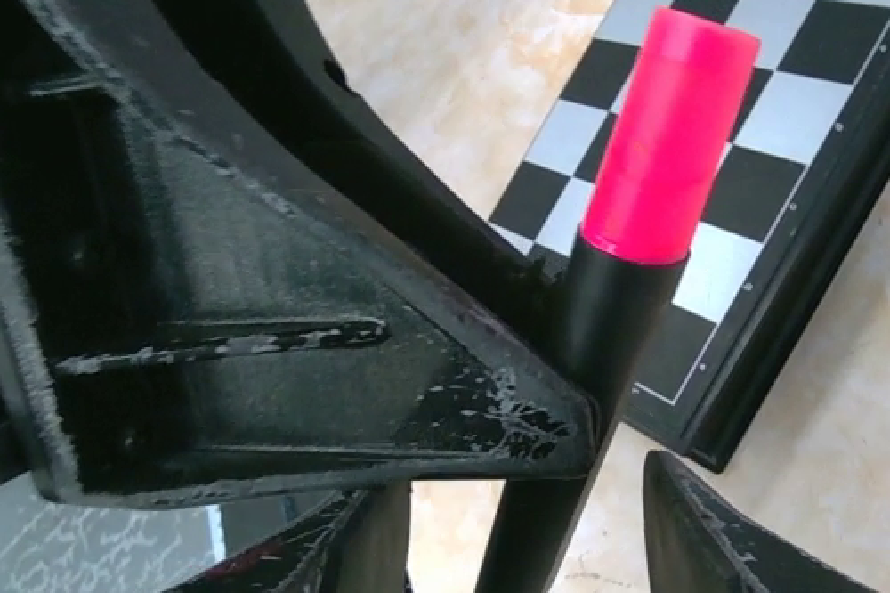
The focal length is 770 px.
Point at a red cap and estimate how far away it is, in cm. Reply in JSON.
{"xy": [691, 70], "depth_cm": 9.5}
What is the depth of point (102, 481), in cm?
11.7
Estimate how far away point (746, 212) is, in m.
0.307
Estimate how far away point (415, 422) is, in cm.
11.7
